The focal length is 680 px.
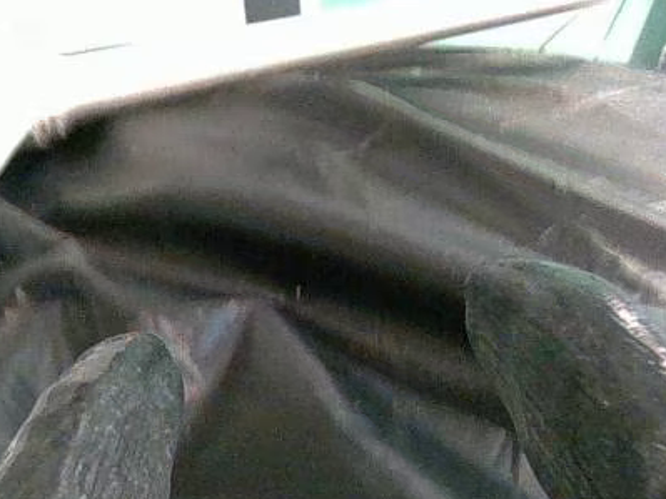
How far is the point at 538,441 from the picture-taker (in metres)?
0.08

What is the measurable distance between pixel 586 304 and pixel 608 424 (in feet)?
0.04

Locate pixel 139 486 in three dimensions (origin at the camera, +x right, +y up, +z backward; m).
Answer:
(-0.021, -0.026, -0.072)

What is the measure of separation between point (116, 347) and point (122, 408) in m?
0.01

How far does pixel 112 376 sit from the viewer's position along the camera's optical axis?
76 millimetres

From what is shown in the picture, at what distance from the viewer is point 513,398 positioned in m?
0.09

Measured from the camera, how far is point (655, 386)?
0.07m

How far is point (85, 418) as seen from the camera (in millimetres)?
69

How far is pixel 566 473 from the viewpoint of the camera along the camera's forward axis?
7.7 centimetres

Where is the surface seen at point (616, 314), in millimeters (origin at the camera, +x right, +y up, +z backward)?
(29, -7, -74)

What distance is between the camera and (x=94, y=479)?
64 mm

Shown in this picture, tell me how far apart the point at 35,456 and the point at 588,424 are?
5.5cm

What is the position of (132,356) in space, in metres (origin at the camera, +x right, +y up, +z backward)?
(-0.025, -0.013, -0.082)

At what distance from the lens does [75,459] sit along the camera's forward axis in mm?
64

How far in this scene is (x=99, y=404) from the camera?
7.2cm

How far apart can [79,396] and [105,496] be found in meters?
0.01
